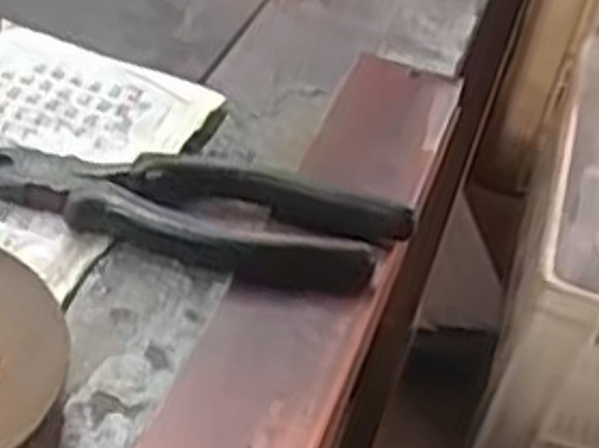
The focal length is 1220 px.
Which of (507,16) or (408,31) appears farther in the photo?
(507,16)

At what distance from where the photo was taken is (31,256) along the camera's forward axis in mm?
421

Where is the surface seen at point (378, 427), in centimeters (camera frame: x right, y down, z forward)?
(7.8, 20.3, 123.0)

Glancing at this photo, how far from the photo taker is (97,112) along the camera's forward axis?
494 mm

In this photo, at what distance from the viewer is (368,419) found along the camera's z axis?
1225mm

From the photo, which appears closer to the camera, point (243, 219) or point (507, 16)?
point (243, 219)

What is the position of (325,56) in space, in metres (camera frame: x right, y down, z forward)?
(0.012, -0.079, 0.582)

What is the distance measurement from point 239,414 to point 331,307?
0.200ft

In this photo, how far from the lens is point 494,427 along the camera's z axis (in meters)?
1.210

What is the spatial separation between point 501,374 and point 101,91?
74.4cm

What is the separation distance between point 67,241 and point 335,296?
9.7cm

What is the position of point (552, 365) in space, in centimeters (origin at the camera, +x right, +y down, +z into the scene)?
(23.1, 13.0, 115.2)

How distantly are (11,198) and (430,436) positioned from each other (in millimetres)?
878

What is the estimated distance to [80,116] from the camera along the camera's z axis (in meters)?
0.491

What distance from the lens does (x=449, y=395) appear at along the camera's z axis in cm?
126.2

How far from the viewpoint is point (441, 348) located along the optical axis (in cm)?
127.8

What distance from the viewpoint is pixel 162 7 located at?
0.578 meters

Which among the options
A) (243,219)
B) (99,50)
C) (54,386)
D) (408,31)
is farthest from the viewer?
(408,31)

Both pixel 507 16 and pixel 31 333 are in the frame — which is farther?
pixel 507 16

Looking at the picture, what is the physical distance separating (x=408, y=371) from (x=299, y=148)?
2.507 feet

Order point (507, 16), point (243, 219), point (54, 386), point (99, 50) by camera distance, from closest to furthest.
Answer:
point (54, 386) → point (243, 219) → point (99, 50) → point (507, 16)

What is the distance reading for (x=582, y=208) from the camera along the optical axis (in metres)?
1.176

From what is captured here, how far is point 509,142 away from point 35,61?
1.198m
